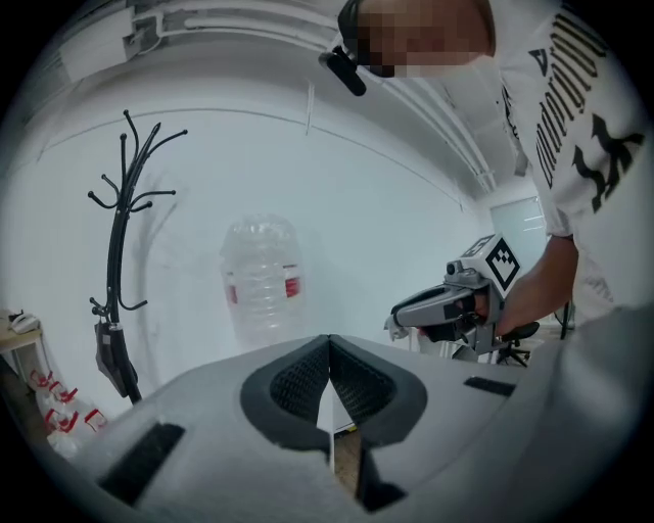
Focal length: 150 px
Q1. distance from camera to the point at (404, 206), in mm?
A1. About 1170 millimeters.

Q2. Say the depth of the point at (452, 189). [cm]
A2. About 171 centimeters.

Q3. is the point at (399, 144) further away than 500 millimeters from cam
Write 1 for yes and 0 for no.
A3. 1

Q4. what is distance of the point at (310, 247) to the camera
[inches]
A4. About 31 inches.

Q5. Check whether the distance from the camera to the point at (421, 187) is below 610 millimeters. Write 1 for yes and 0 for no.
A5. 0

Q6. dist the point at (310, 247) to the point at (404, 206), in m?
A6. About 0.90 meters.

